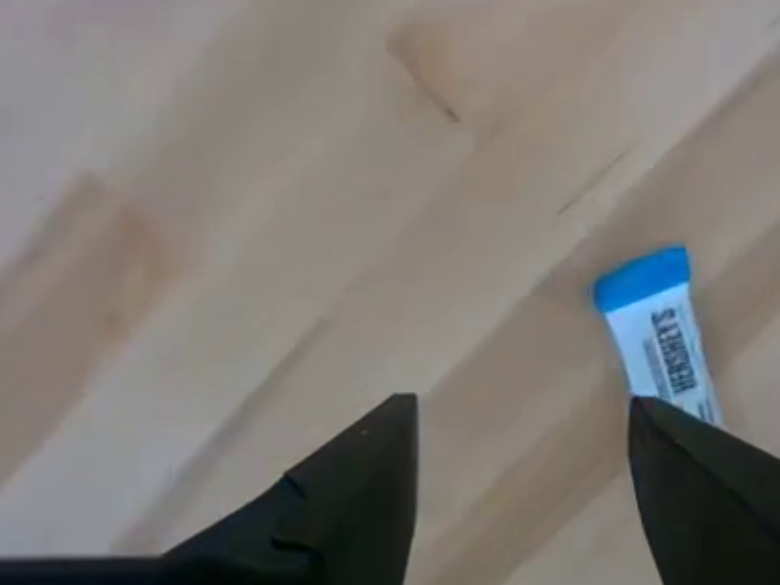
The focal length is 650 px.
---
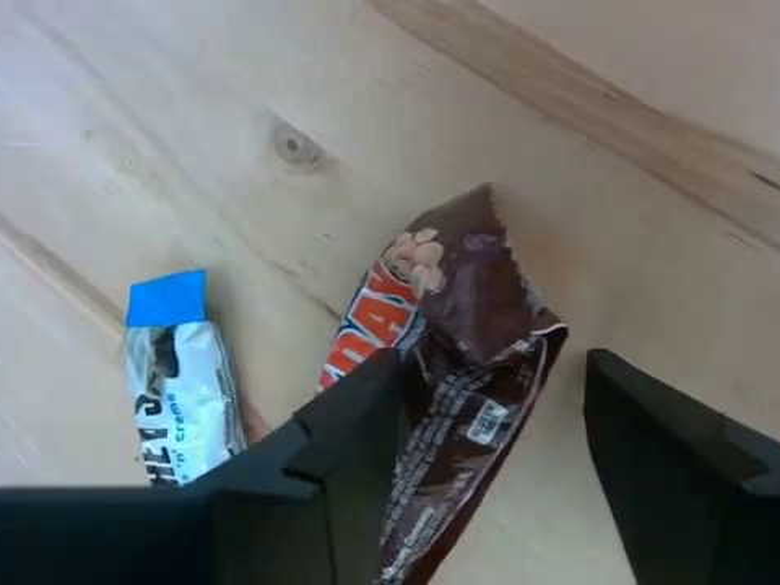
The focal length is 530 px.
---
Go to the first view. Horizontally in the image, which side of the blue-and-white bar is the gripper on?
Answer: left
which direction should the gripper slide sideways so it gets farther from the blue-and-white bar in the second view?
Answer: right
